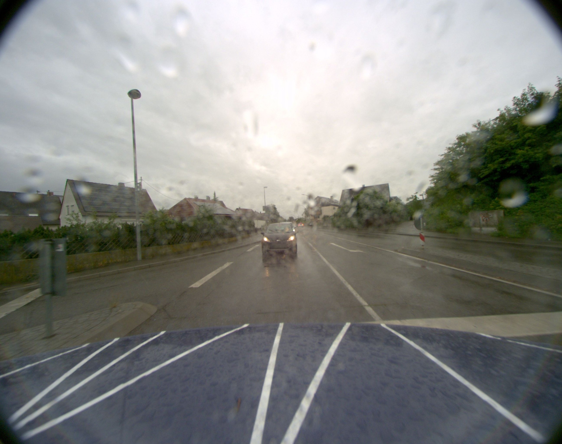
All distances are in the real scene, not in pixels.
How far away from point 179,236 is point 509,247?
17.0 metres

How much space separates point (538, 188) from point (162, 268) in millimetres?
21688

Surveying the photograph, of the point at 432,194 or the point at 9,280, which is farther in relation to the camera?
the point at 432,194

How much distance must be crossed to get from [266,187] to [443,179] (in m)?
24.5

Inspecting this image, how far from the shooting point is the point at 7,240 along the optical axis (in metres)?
7.32

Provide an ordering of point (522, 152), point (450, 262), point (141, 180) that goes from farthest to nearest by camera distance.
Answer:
point (141, 180) → point (522, 152) → point (450, 262)

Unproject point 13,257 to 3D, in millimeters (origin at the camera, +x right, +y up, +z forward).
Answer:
(-9601, -1193, 7043)

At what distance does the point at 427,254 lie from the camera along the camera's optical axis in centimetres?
790

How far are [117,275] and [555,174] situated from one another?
23577 mm

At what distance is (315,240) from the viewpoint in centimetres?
1543

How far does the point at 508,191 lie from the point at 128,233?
77.1 feet

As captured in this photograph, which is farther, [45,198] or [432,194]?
[45,198]

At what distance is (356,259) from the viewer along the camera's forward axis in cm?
798

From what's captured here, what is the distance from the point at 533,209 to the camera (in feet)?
37.2

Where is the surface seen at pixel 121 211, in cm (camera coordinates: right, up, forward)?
(-2252, 182, 2776)

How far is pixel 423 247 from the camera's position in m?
8.08

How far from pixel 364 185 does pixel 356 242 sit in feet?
122

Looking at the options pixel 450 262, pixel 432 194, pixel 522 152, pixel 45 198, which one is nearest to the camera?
pixel 450 262

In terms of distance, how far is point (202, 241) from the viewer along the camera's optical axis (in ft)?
42.9

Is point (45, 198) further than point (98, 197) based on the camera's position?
Yes

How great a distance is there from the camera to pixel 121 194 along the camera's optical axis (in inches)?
1169

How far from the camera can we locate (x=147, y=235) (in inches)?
402

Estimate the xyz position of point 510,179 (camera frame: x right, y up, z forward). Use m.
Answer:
(16.16, 3.14, 13.98)
